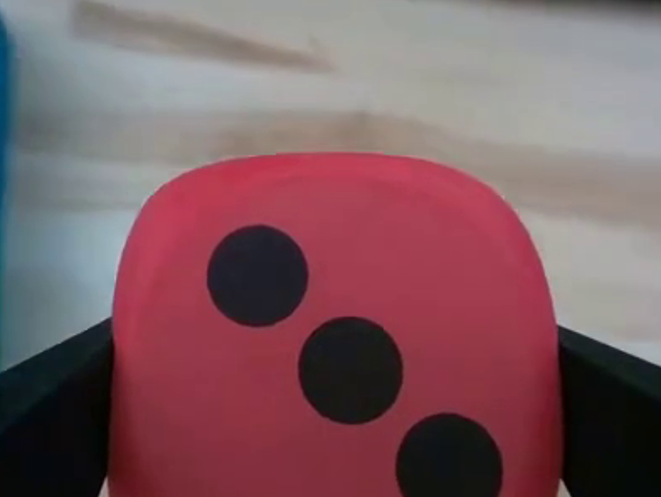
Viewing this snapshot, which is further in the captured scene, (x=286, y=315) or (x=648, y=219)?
(x=648, y=219)

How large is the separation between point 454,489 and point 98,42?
20.3 centimetres

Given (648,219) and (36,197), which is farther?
(648,219)

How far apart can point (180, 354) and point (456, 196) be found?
5.3cm

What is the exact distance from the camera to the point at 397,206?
9.3cm

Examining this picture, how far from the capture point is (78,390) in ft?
0.25

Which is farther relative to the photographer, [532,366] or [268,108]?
[268,108]

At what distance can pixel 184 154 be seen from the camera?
20.2 centimetres

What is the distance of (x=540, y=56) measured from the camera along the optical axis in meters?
0.23

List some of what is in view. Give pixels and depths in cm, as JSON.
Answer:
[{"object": "red die", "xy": [337, 352], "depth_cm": 8.7}]

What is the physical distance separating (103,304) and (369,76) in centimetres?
13.3

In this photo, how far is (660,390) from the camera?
0.08 metres

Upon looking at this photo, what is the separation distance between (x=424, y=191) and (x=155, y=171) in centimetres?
13.4

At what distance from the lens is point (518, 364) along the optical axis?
9.1 cm

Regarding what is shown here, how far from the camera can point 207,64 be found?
0.691 ft

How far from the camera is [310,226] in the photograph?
0.293ft

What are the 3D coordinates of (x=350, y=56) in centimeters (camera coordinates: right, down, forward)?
(0.7, -7.6, 21.8)

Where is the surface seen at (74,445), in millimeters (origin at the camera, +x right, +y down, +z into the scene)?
(-37, 29, 76)
